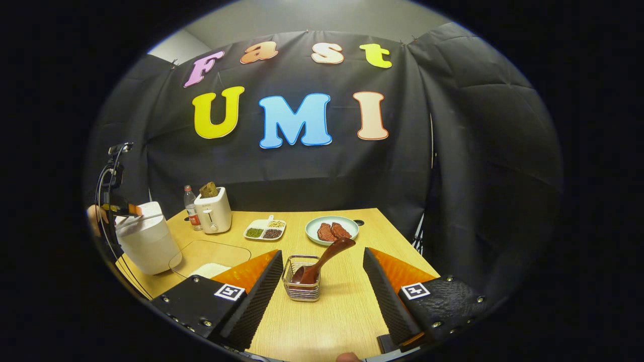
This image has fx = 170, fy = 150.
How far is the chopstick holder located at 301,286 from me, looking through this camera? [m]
0.266 metres
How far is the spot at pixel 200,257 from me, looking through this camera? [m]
0.376 metres
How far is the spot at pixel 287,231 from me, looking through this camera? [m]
0.608 metres
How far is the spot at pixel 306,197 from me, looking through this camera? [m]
0.782 metres
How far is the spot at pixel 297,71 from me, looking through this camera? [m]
0.643 metres
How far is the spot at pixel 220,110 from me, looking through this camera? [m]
0.635 metres
